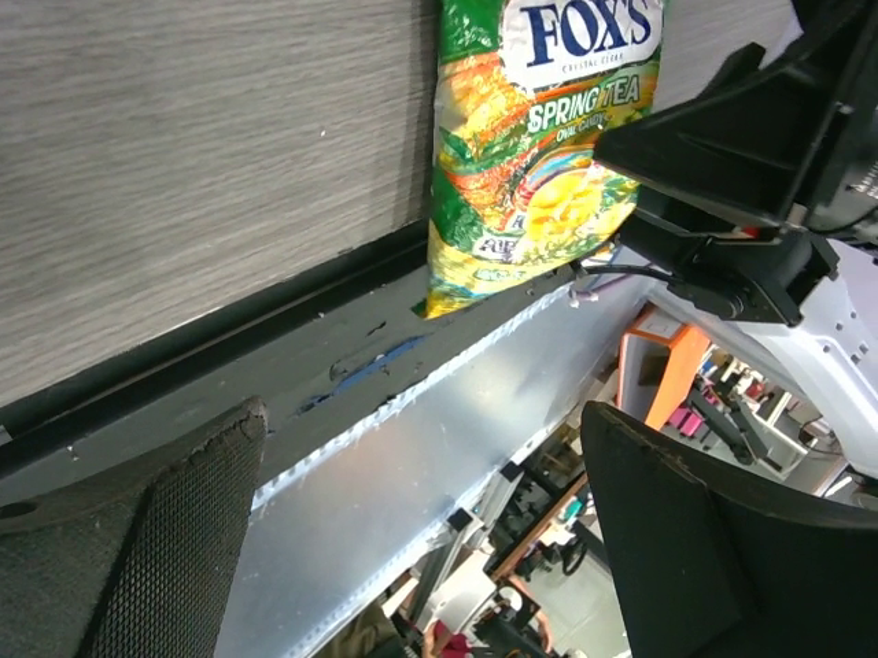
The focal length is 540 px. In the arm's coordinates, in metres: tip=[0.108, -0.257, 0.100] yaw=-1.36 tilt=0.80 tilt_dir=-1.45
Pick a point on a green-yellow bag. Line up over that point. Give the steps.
Green-yellow bag: pixel (542, 137)
Spot straight below the gripper: (246, 240)
Error right in the picture ≈ 0.119 m
Error up in the picture ≈ 0.001 m
Picture right, in the arm's axes = (cos(yaw), sin(yaw)) = (cos(-1.36), sin(-1.36)) = (0.209, -0.978)
Picture up, in the arm's axes = (-sin(yaw), cos(yaw)) = (0.978, 0.209)
Move = error right × picture right + error up × picture up = 0.119 × (0.209, -0.978) + 0.001 × (0.978, 0.209) = (0.026, -0.116) m
New position = tip + move = (0.108, -0.257) + (0.026, -0.116) = (0.134, -0.373) m
Distance to move = √(0.026² + (-0.116)²) = 0.119 m
Lined up before moving (within 0.02 m)? 0.119 ≥ 0.02, so no
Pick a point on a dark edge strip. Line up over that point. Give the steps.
Dark edge strip: pixel (207, 398)
Spot straight below the gripper: (246, 240)
Error right in the picture ≈ -0.038 m
Error up in the picture ≈ -0.064 m
Picture right, in the arm's axes = (cos(yaw), sin(yaw)) = (cos(-1.36), sin(-1.36)) = (0.209, -0.978)
Picture up, in the arm's axes = (-sin(yaw), cos(yaw)) = (0.978, 0.209)
Move = error right × picture right + error up × picture up = -0.038 × (0.209, -0.978) + (-0.064) × (0.978, 0.209) = (-0.071, 0.024) m
New position = tip + move = (0.108, -0.257) + (-0.071, 0.024) = (0.037, -0.233) m
Distance to move = √((-0.071)² + 0.024²) = 0.075 m
Lined up before moving (within 0.02 m)? 0.075 ≥ 0.02, so no
